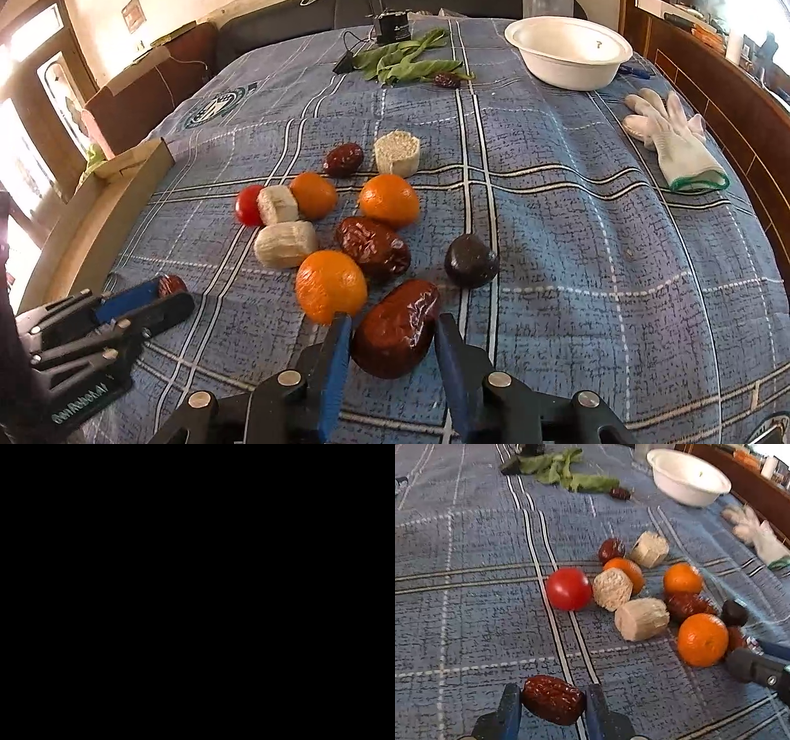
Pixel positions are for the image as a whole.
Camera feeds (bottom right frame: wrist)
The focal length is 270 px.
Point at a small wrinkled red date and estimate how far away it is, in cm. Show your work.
Position in the image: (552, 705)
Endpoints: (542, 719), (562, 680)
Apparent size = sqrt((562 - 542)^2 + (719 - 680)^2) = 44 px
Actual size: about 2.0 cm
Distance = focal length * actual size / apparent size = 270 * 2.0 / 44 = 12.3 cm
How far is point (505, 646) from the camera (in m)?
0.16
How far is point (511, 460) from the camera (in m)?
0.34
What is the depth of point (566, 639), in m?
0.17
